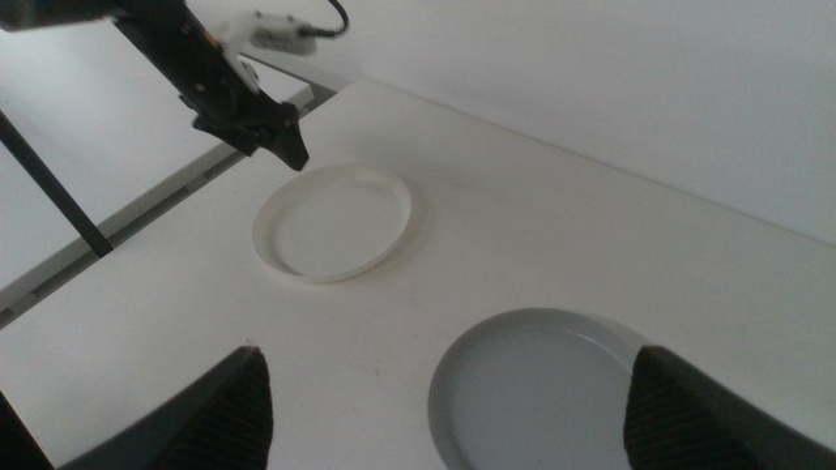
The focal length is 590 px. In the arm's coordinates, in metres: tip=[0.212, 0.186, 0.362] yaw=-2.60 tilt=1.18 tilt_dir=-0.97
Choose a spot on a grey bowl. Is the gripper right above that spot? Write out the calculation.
Grey bowl: at (549, 391)
Going straight down, the gripper lands: below the picture
Error right in the picture ≈ 0.055 m
Error up in the picture ≈ 0.214 m
Picture right, in the arm's axes = (cos(yaw), sin(yaw)) = (cos(-2.60), sin(-2.60)) = (-0.857, -0.516)
Picture up, in the arm's axes = (-sin(yaw), cos(yaw)) = (0.516, -0.857)
Move = error right · picture right + error up · picture up = 0.055 · (-0.857, -0.516) + 0.214 · (0.516, -0.857) = (0.063, -0.212) m
New position = tip + move = (0.212, 0.186) + (0.063, -0.212) = (0.275, -0.026) m
Length of the move = √(0.063² + (-0.212)²) = 0.221 m
Lined up (within 0.02 m)? 0.221 ≥ 0.02, so no
